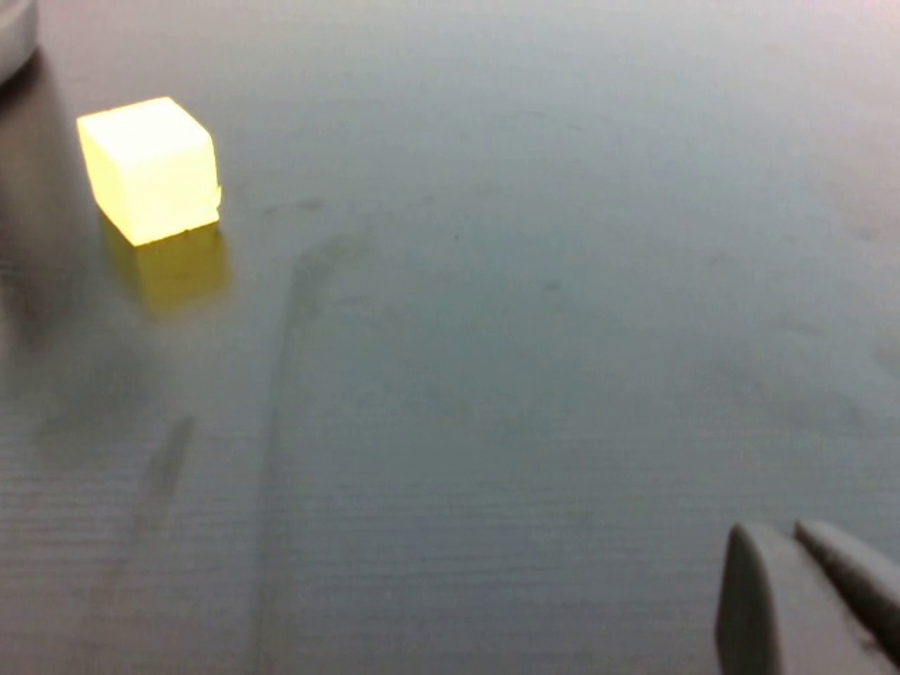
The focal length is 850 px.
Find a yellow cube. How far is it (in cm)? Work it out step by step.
Location: (148, 151)
Edge pixels: (137, 104), (169, 236)
Size in pixels = √((169 - 137)² + (236 - 104)²) = 136 px
Real size ≈ 4.6 cm
Distance = focal length · real size / size in pixels = 850 · 4.6 / 136 = 28.7 cm
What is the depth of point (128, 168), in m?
0.277
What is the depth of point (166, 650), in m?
0.194
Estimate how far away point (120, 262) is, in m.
0.288
